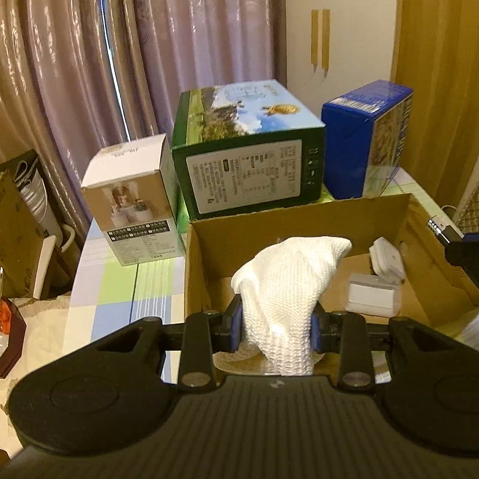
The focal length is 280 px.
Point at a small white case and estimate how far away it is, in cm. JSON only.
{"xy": [385, 258], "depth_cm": 40.2}
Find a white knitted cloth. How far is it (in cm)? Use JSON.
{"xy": [292, 280], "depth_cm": 14.1}
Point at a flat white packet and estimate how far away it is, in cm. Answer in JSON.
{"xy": [374, 299], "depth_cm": 40.7}
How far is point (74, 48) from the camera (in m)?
0.779
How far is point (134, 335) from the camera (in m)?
0.082
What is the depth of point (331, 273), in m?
0.147
